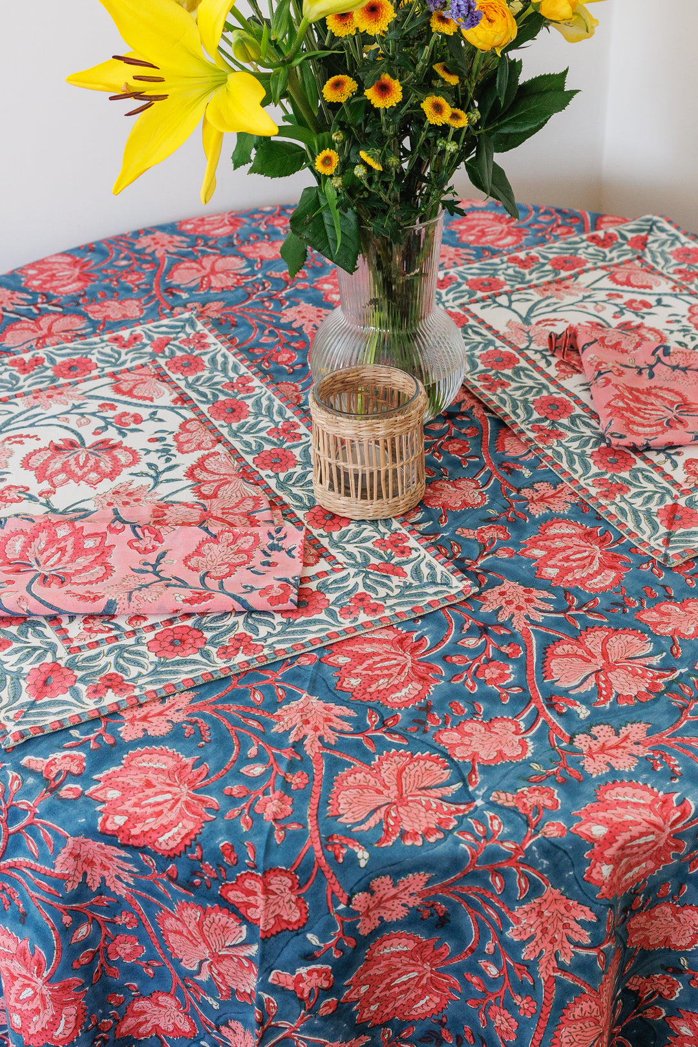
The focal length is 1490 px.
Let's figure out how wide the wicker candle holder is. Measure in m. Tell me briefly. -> 0.1 meters, roughly.
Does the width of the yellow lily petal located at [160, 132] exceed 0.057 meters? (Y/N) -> N
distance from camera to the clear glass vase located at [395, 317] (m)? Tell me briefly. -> Somewhere near 1.4 meters.
